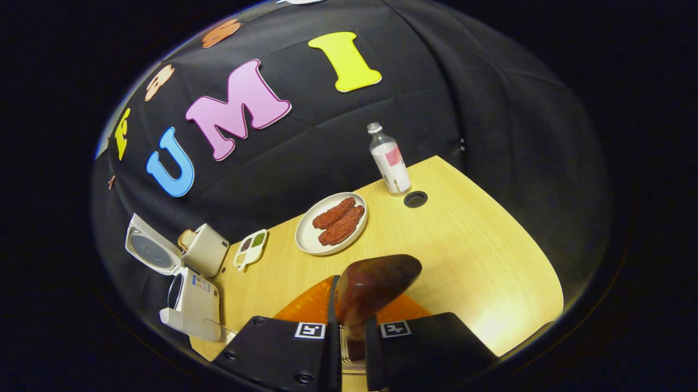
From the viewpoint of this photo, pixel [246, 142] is 494 mm away.
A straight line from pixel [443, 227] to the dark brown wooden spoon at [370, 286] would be 276 mm long.
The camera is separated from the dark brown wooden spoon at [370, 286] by 55 mm.
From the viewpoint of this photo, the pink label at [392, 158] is 347 mm away.
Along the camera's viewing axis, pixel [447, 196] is 327 mm out.
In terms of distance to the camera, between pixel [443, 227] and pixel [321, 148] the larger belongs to pixel [321, 148].
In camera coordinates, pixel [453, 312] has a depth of 155 mm.
